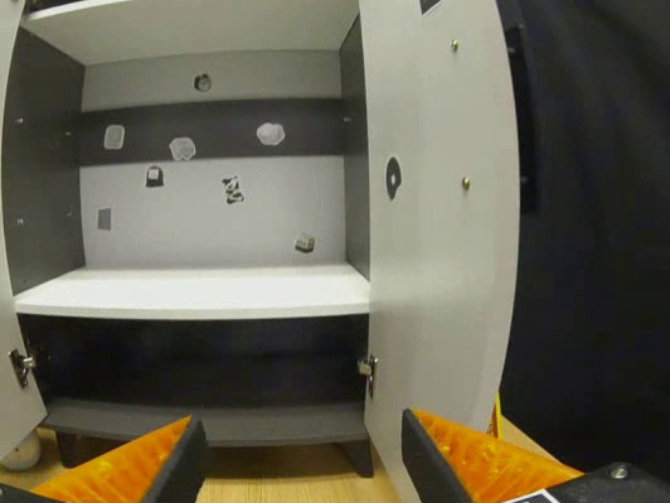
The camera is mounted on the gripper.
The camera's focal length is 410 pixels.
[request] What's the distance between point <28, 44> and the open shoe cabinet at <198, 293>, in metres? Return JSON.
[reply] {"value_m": 0.510}
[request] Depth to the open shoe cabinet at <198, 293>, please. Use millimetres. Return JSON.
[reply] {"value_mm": 502}
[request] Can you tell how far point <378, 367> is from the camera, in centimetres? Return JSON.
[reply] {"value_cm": 43.0}
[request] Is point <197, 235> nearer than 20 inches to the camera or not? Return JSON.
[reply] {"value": false}
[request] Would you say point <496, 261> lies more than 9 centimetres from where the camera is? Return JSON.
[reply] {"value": true}
